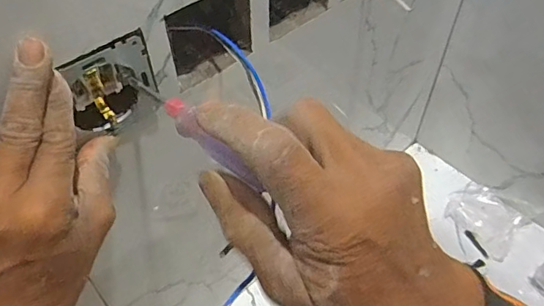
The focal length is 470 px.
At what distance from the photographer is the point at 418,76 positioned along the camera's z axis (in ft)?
2.389

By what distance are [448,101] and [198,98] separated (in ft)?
1.780

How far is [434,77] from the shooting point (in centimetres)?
76.2

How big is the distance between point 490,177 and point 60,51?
74.3 centimetres

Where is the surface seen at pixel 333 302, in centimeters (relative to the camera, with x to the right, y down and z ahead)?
(2.6, 6.3, 20.9)

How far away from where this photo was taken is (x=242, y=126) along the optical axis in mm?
193

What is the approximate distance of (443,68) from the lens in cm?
74.7

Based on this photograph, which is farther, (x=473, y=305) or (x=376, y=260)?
(x=473, y=305)

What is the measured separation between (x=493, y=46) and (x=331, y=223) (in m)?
0.610

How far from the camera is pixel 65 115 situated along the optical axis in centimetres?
27.0

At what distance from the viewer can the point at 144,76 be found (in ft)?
1.047

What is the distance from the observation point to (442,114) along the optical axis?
2.646ft

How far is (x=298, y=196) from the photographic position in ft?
0.628

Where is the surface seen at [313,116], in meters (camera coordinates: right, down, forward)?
(0.019, -0.017, 0.214)

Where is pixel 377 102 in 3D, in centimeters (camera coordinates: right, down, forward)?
(15.0, -7.4, 66.5)

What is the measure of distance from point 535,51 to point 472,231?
303 mm

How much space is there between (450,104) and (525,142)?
125mm

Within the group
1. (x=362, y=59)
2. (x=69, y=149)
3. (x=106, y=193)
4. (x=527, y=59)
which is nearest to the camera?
(x=69, y=149)

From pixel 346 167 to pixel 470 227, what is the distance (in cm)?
66.1

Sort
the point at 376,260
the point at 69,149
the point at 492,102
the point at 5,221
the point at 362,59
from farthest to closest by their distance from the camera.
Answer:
the point at 492,102 > the point at 362,59 > the point at 69,149 > the point at 5,221 > the point at 376,260

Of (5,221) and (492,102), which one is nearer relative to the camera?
(5,221)

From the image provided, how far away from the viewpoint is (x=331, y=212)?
195 millimetres

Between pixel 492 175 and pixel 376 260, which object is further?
pixel 492 175
